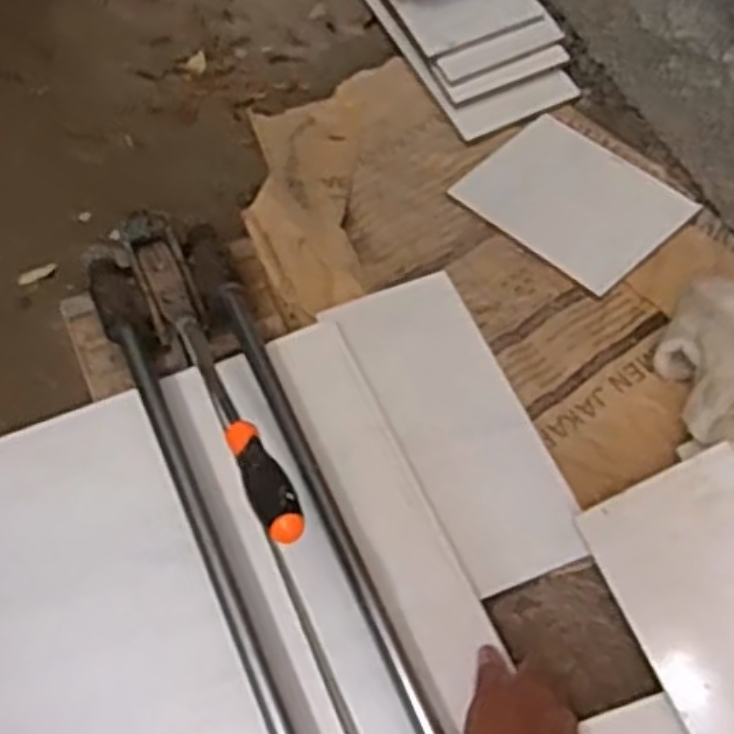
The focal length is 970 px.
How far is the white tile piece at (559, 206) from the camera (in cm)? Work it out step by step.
Edge pixels: (498, 147), (653, 253)
Physical size: about 19.4 cm
Apparent size = sqrt((653 - 498)^2 + (253 - 147)^2) = 188 px
Distance from the camera = focal length * physical size / apparent size = 970 * 19.4 / 188 = 100.1 cm
